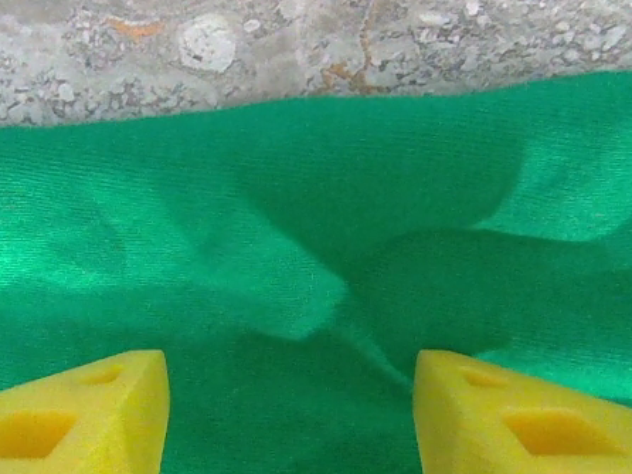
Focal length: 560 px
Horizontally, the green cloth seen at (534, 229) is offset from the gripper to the right.
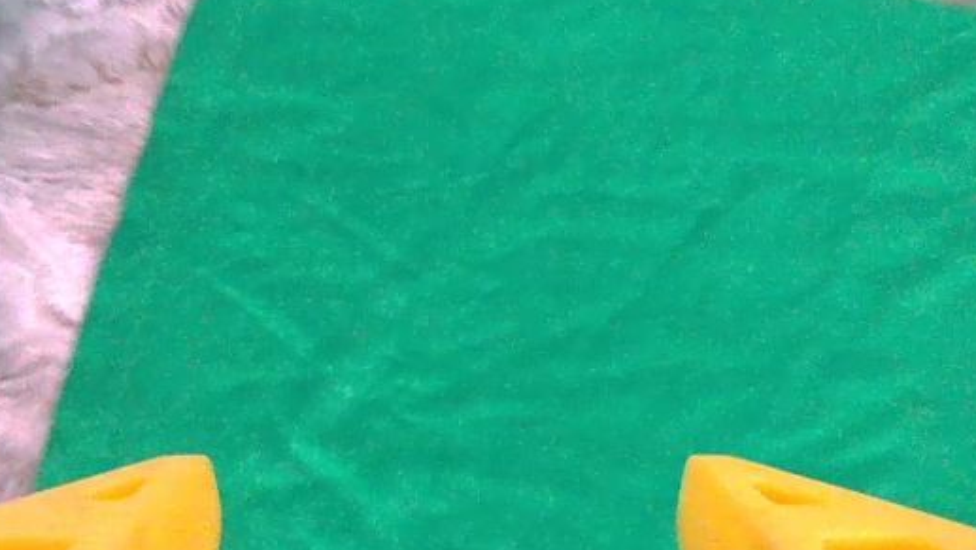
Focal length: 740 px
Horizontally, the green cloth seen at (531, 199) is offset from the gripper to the right.
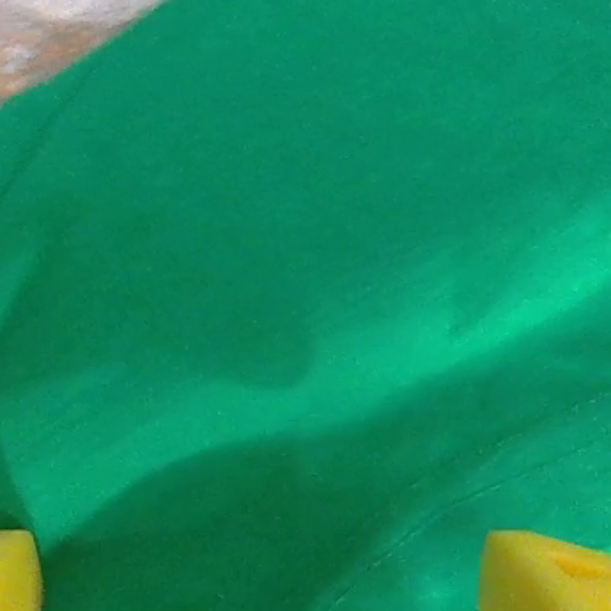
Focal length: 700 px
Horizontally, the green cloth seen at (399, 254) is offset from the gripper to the right.
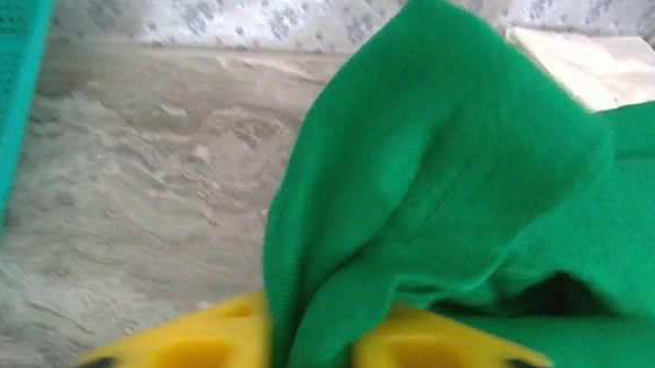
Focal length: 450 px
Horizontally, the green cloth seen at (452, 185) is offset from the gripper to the right.
